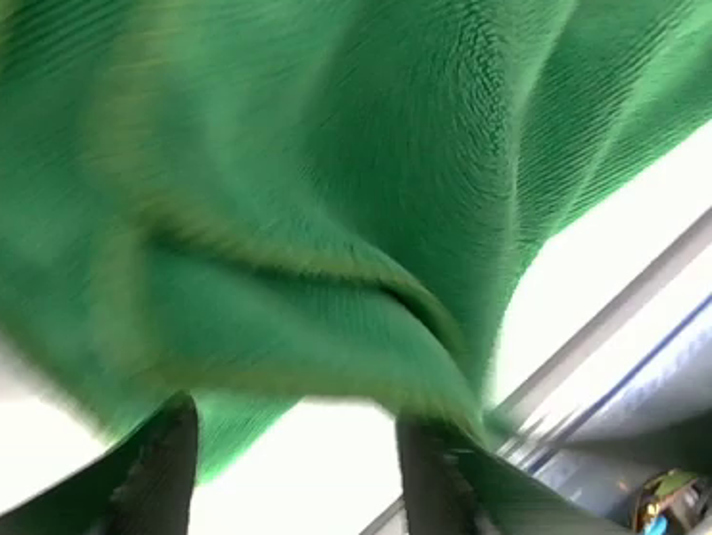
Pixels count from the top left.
Q1. Tell me if point (x=179, y=123) is beyond 70 mm from the camera.
A1. Yep.

Q2. Tell me if the green towel near (x=317, y=100) is beyond 200 mm from the camera.
A2. Nope.

Q3. Tell me if point (x=699, y=43) is beyond 100 mm from the camera.
A3. Yep.

Q4. Tell me if point (x=96, y=96) is beyond 170 mm from the camera.
A4. Nope.

